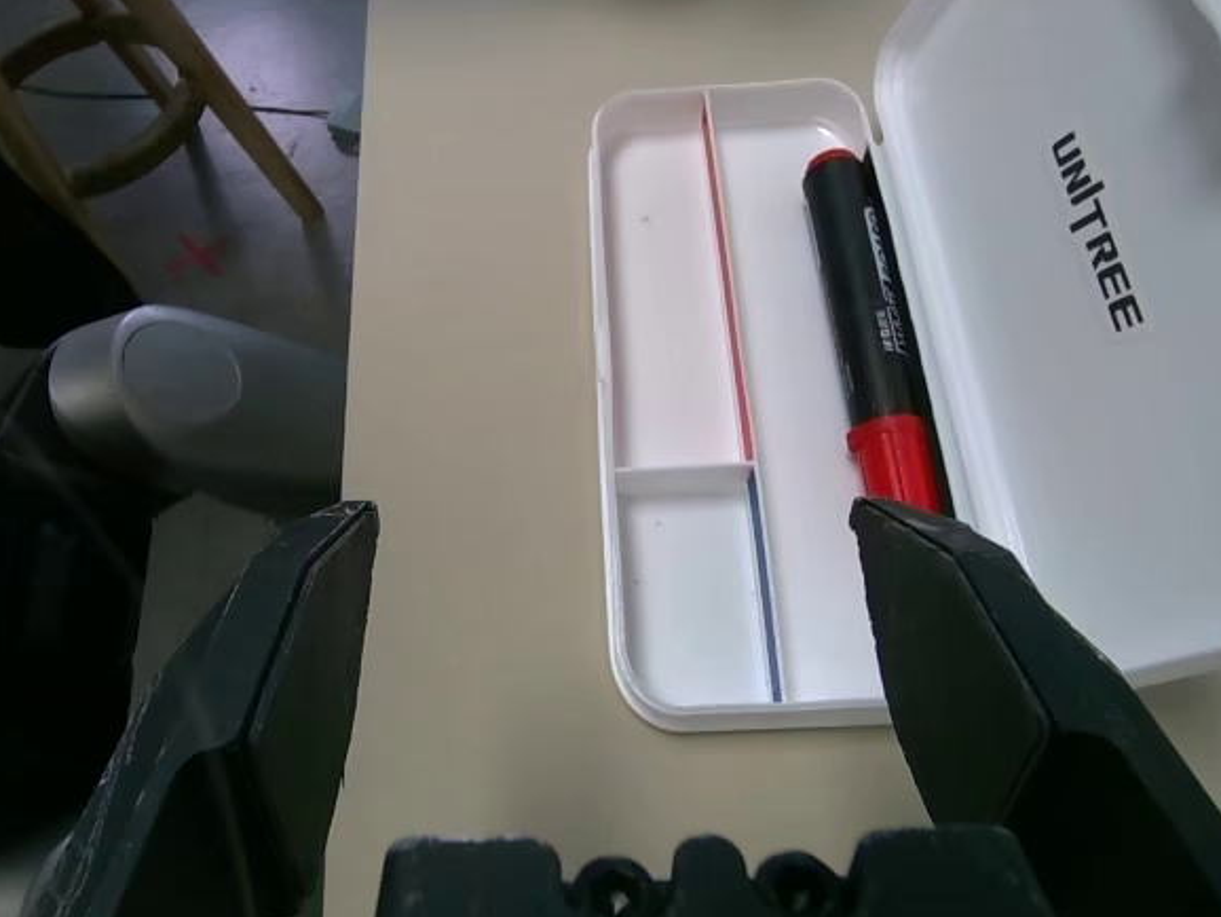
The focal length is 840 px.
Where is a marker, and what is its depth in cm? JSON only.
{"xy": [856, 260], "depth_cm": 23.1}
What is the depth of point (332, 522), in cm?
10.9
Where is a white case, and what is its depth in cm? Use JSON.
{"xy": [1086, 436], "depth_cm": 17.7}
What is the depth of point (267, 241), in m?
1.252
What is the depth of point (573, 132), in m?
0.278
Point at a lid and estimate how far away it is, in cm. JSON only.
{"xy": [1059, 115], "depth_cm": 19.4}
